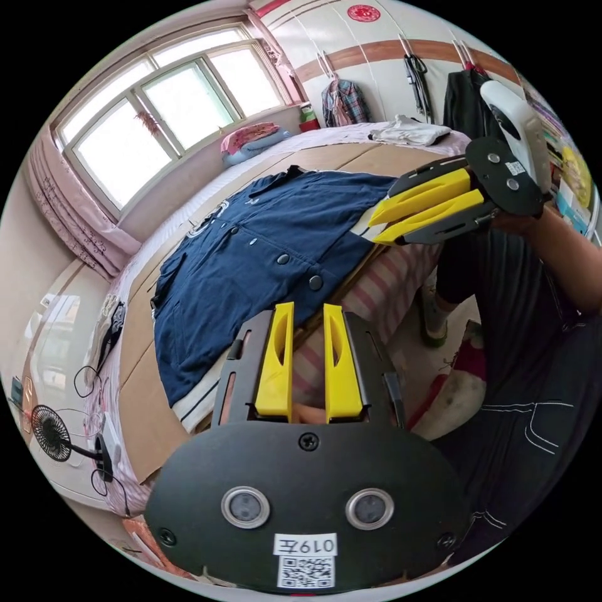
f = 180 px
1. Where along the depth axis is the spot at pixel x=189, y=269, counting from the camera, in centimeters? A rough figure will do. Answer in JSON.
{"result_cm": 42}
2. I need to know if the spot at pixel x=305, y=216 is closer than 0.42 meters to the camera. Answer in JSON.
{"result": true}
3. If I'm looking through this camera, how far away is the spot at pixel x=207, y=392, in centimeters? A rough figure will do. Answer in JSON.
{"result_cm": 20}
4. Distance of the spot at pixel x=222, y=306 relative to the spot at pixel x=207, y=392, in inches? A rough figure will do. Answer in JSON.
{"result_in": 5}
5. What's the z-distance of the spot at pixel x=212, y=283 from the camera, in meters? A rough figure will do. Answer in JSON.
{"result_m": 0.32}
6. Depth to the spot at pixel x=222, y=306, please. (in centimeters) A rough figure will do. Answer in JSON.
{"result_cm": 27}
